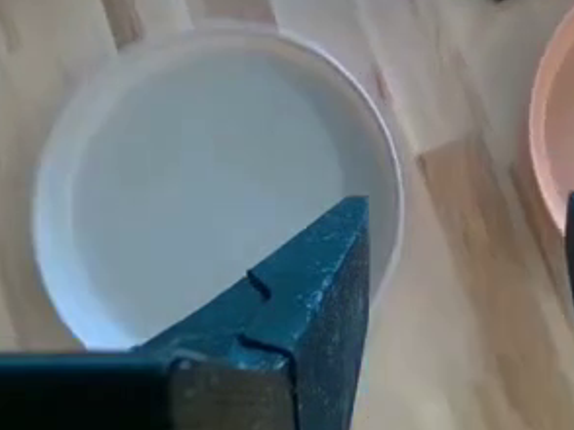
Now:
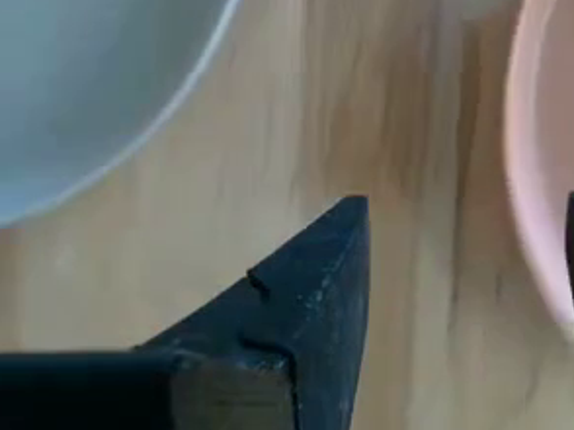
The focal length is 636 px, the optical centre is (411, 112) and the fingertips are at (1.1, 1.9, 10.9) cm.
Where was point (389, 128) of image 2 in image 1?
[491, 232]
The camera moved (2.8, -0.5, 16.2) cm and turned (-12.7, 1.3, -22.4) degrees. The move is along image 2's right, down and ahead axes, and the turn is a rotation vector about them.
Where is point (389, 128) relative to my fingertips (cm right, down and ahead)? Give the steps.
Match in image 1: (491, 232)
Lens distortion: small
With the camera's turn undone = (491, 232) rotated by (12.7, -1.3, 22.4) degrees = (452, 111)
Parallax in x = 452 - 389 = 63 px
Pixels from centre = 452 - 411 = 41 px
Depth = (focal length * move right - pixels from centre * move ahead) / parallax = (636 * 2.8 - 41 * 16.2) / 63 = (1780.8 - 664.2) / 63 = 1116.6 / 63 = 17.7 cm
Right of the camera = (x - centre x) * depth / focal length = (389 - 411) * 17.7 / 636 = -0.6 cm
Down from the camera = (y - centre y) * depth / focal length = (128 - 112) * 17.7 / 636 = 0.4 cm
From the fingertips = (right, down, depth) - fingertips = (-0.6, 0.4, 17.7) - (1.1, 1.9, 10.9) = (-1.7, -1.5, 6.8) cm
Between the fingers? no
